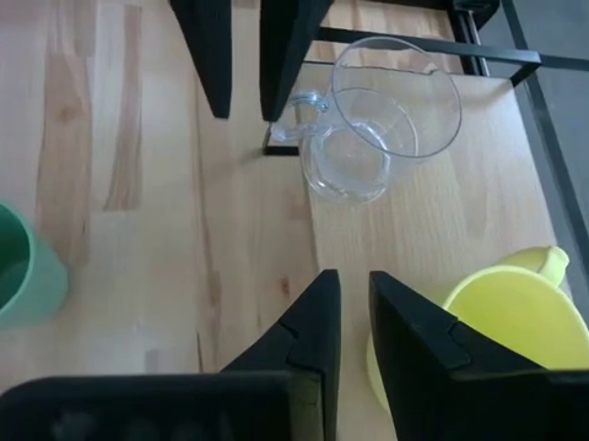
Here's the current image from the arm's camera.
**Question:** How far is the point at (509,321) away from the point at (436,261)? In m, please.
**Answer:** My estimate is 0.081 m.

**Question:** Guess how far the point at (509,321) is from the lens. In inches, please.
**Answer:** The camera is 7.6 in from the point at (509,321).

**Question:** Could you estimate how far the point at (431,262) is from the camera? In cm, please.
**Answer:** 26.9 cm.

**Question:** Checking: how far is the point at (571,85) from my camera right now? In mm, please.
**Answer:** Maybe 1806 mm.

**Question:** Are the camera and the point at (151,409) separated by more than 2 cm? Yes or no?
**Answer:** yes

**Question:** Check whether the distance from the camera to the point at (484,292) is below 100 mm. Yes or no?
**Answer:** no

